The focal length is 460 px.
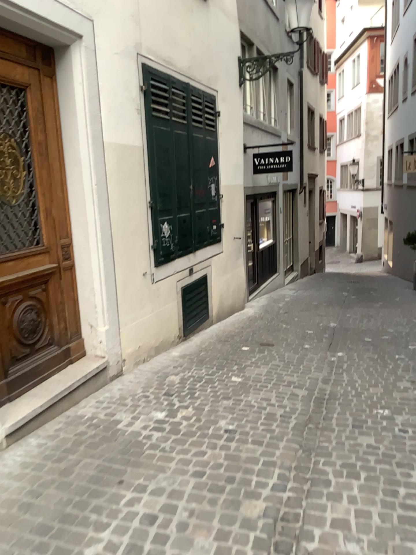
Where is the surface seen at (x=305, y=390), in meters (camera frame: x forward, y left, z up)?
(3.96, -0.83, -0.98)

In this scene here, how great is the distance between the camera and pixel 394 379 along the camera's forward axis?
13.7ft

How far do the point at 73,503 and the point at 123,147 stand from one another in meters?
2.91

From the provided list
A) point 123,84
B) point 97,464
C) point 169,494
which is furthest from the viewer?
point 123,84

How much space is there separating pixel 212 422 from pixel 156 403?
554mm

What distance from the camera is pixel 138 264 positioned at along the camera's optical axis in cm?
450

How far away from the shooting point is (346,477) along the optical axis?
8.50 ft

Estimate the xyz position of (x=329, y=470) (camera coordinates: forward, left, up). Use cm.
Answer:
(266, -69, -112)

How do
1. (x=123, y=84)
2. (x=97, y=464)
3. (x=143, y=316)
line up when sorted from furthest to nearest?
(x=143, y=316) > (x=123, y=84) > (x=97, y=464)

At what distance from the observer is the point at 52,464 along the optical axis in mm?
2750

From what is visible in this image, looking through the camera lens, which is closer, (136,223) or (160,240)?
(136,223)

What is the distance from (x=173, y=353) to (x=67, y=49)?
300cm

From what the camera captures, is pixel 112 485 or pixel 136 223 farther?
pixel 136 223

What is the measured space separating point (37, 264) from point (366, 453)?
8.68ft

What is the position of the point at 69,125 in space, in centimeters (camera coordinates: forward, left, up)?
(365, 110, 119)

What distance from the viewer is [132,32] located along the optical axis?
4230 mm

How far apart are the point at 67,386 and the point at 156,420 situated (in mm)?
756

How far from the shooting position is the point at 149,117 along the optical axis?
4602mm

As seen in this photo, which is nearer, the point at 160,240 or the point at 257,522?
the point at 257,522

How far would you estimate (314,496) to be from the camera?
7.94 feet

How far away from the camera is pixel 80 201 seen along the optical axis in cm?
378

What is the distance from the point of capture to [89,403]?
3607 mm

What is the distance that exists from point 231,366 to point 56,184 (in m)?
2.36
